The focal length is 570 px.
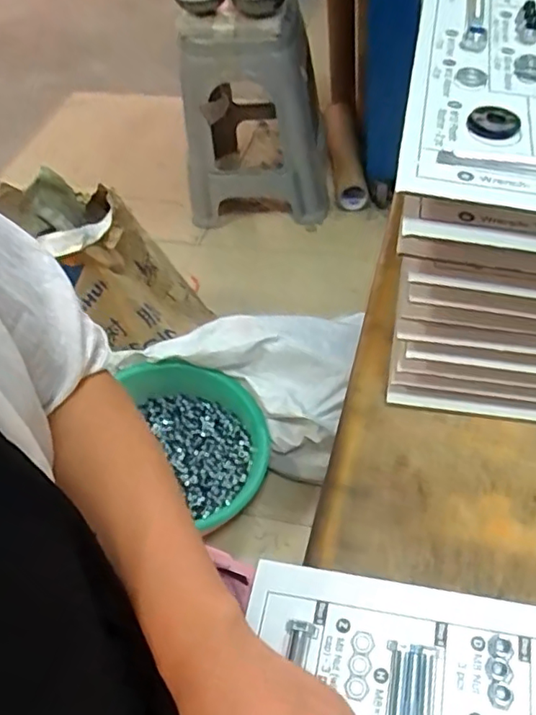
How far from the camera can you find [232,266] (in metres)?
1.64

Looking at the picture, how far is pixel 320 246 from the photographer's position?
1.64 metres

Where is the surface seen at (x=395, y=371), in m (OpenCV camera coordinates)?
(0.095, 0.011, 0.422)

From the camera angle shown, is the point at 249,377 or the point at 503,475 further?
the point at 249,377

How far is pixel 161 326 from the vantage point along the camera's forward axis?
1.18 meters

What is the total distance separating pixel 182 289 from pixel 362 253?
0.47 m

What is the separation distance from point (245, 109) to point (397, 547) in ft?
5.96

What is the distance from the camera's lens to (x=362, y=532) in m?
0.39

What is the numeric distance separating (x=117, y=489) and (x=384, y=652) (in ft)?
0.62

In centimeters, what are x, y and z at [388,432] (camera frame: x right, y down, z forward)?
(9.3, 5.8, 43.3)

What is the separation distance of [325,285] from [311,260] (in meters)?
0.13

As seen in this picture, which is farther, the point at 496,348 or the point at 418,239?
the point at 496,348

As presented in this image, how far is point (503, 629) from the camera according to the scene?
327 mm

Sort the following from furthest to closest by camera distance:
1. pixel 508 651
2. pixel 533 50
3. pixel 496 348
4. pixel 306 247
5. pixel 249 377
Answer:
1. pixel 306 247
2. pixel 249 377
3. pixel 533 50
4. pixel 496 348
5. pixel 508 651

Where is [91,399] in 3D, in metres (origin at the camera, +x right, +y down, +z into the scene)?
(-0.113, 0.029, 0.383)

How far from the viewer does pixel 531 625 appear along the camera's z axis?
32.6cm

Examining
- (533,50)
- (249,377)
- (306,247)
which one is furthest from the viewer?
(306,247)

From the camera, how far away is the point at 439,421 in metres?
0.44

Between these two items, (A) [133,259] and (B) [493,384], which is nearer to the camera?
(B) [493,384]

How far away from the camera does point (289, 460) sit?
115.5 centimetres

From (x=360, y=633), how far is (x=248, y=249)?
1464 millimetres

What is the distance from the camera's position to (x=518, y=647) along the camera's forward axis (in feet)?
1.05

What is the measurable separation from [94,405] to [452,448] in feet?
0.84
